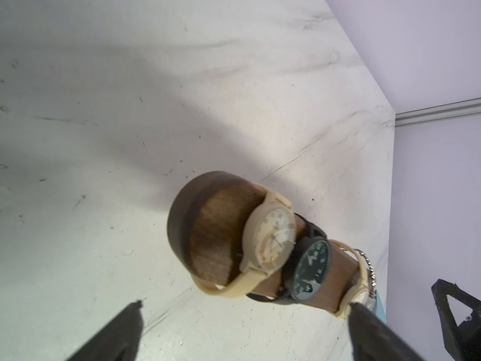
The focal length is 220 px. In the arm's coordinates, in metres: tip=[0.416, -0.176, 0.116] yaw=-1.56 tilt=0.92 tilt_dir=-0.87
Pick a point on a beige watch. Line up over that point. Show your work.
Beige watch: pixel (267, 241)
Spot straight below the gripper: (155, 270)
Gap right in the picture ≈ 0.012 m
Gap up in the picture ≈ 0.028 m
Picture right, in the arm's axes = (cos(yaw), sin(yaw)) = (cos(-1.56), sin(-1.56)) = (0.011, -1.000)
Picture up, in the arm's axes = (-sin(yaw), cos(yaw)) = (1.000, 0.011)
Move = gap right · picture right + gap up · picture up = 0.012 · (0.011, -1.000) + 0.028 · (1.000, 0.011) = (0.028, -0.012) m
New position = tip + move = (0.416, -0.176) + (0.028, -0.012) = (0.444, -0.188) m
Length of the move = √(0.028² + (-0.012)²) = 0.030 m
Already lined up (within 0.02 m)? 0.030 ≥ 0.02, so no
